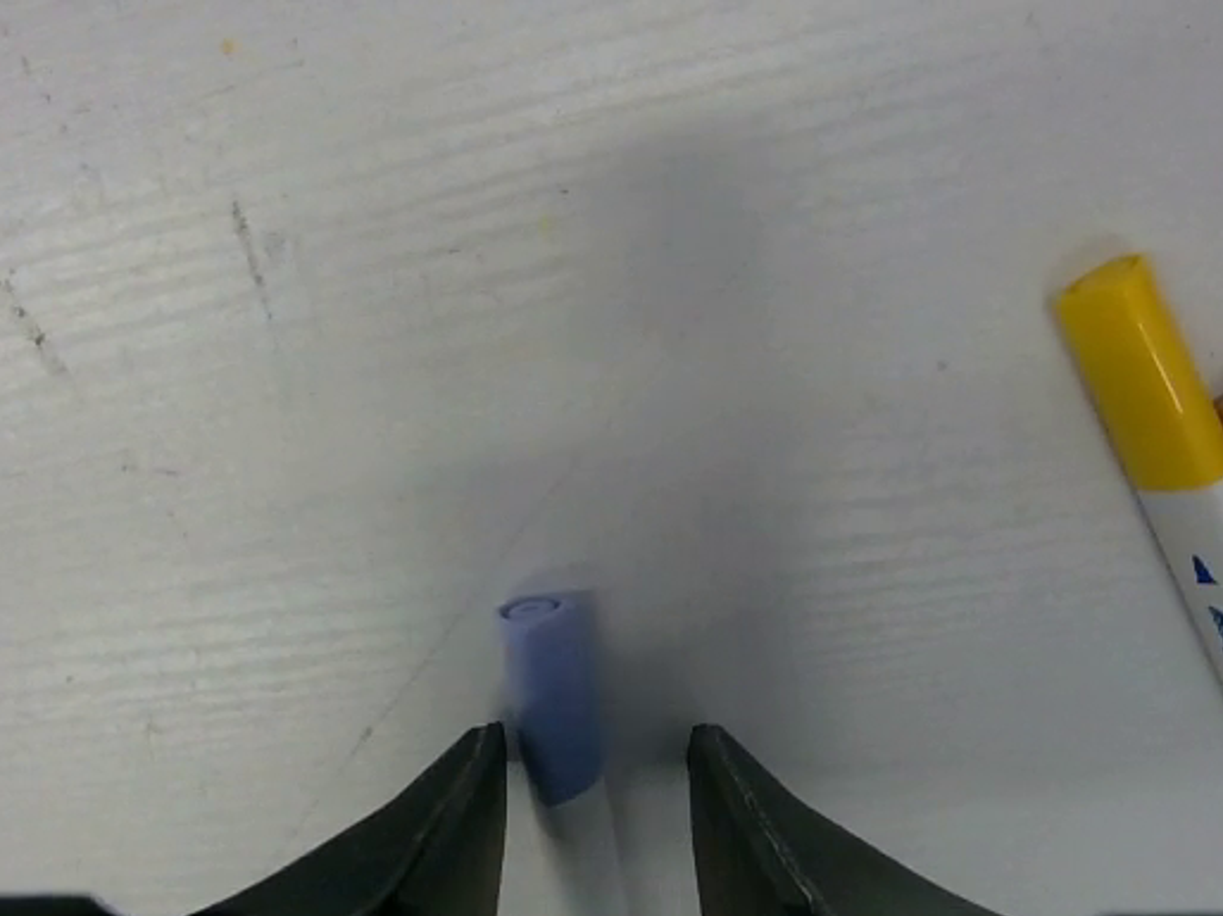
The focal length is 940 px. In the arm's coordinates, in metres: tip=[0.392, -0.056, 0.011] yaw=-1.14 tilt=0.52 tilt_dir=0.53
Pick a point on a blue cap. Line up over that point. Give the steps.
Blue cap: pixel (546, 629)
Spot straight below the gripper: (595, 698)
Gap right in the image ≈ -0.008 m
Gap up in the image ≈ 0.012 m
Image right, in the arm's axes = (cos(yaw), sin(yaw)) = (cos(-1.14), sin(-1.14)) = (0.418, -0.909)
Image up, in the arm's axes = (-sin(yaw), cos(yaw)) = (0.909, 0.418)
Move = gap right × image right + gap up × image up = -0.008 × (0.418, -0.909) + 0.012 × (0.909, 0.418) = (0.008, 0.012) m
Goal = tip + move = (0.392, -0.056) + (0.008, 0.012) = (0.400, -0.044) m
Length of the move = √(0.008² + 0.012²) = 0.014 m
Already lined up (within 0.02 m)? 0.014 < 0.02, so yes
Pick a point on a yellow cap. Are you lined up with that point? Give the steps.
Yellow cap: pixel (1152, 403)
Spot straight below the gripper: (595, 698)
Gap right in the image ≈ 0.074 m
Gap up in the image ≈ 0.049 m
Image right, in the arm's axes = (cos(yaw), sin(yaw)) = (cos(-1.14), sin(-1.14)) = (0.418, -0.909)
Image up, in the arm's axes = (-sin(yaw), cos(yaw)) = (0.909, 0.418)
Move = gap right × image right + gap up × image up = 0.074 × (0.418, -0.909) + 0.049 × (0.909, 0.418) = (0.075, -0.047) m
Goal = tip + move = (0.392, -0.056) + (0.075, -0.047) = (0.467, -0.103) m
Length of the move = √(0.075² + (-0.047)²) = 0.089 m
Lined up (within 0.02 m)? 0.089 ≥ 0.02, so no
